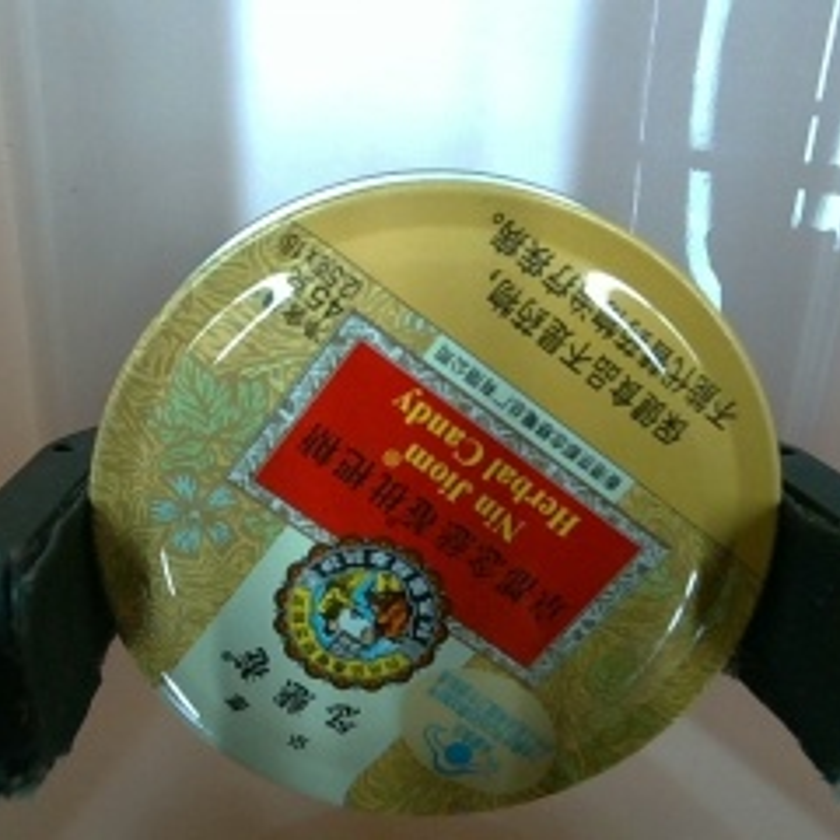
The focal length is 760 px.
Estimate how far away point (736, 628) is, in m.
0.073
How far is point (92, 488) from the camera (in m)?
0.072
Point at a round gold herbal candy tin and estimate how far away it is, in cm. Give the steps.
Location: (439, 481)
Endpoints: (224, 748), (643, 246)
Apparent size = sqrt((643 - 224)**2 + (748 - 246)**2) = 654 px
Actual size ~ 6.1 cm
Distance = focal length * actual size / apparent size = 760 * 6.1 / 654 = 7.1 cm
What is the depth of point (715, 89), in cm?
12.4
